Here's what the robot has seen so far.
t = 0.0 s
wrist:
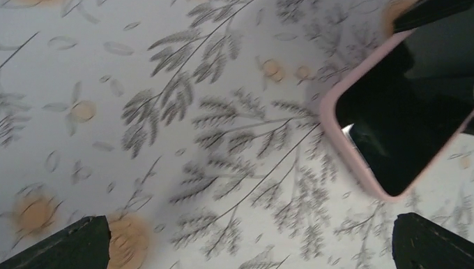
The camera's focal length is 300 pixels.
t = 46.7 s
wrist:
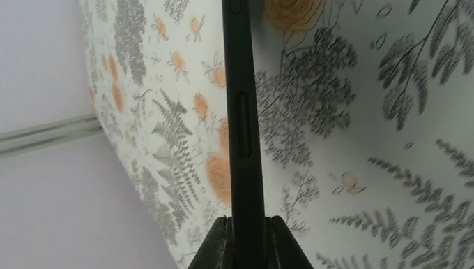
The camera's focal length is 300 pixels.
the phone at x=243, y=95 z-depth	85 mm
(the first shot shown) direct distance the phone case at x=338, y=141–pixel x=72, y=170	135 mm
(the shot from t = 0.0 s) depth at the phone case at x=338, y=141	168 mm
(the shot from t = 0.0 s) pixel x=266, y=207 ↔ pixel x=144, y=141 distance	72 mm
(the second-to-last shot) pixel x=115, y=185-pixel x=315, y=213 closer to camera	pixel x=115, y=185
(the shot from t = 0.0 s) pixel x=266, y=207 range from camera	162 mm
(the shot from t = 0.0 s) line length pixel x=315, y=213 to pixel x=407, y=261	84 mm
